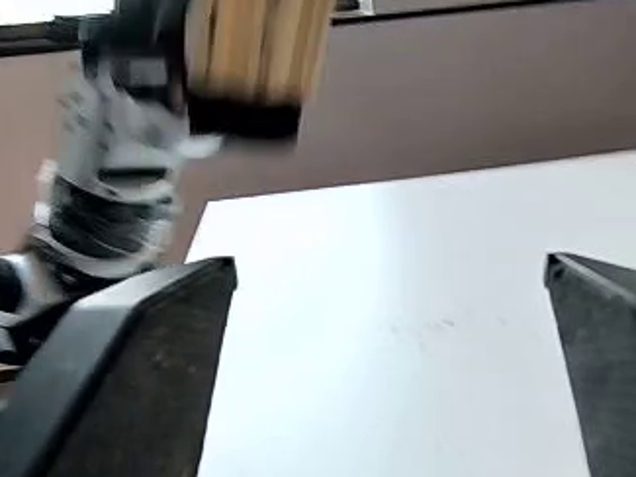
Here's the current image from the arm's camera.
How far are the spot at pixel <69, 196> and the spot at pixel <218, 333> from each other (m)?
My estimate is 0.292 m.
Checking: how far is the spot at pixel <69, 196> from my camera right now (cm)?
It's roughly 36.3 cm from the lens.
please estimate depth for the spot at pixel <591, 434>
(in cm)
Close to 8.2 cm.
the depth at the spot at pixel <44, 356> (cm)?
About 7.1 cm.
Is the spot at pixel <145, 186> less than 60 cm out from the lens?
Yes.
